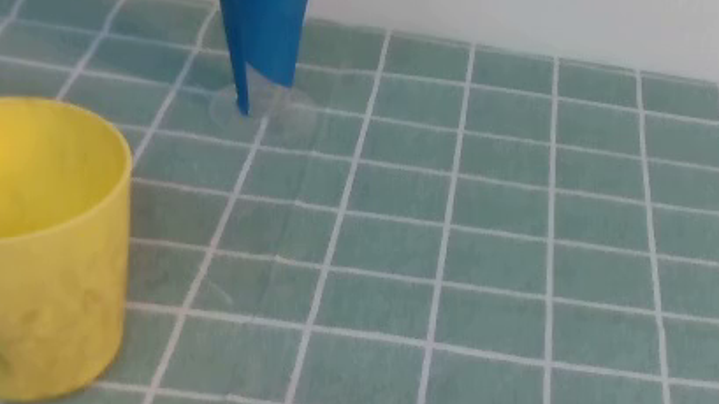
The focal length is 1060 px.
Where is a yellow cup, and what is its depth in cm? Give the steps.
Pixel: (46, 165)
Edge pixels: (44, 99), (44, 397)
Apparent size = 397 - 99 = 298 px
Real size ~ 10.7 cm
Depth = focal length * real size / apparent size = 1060 * 10.7 / 298 = 38.1 cm
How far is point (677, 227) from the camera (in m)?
0.538
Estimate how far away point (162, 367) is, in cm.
41.1
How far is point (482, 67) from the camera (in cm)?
62.8
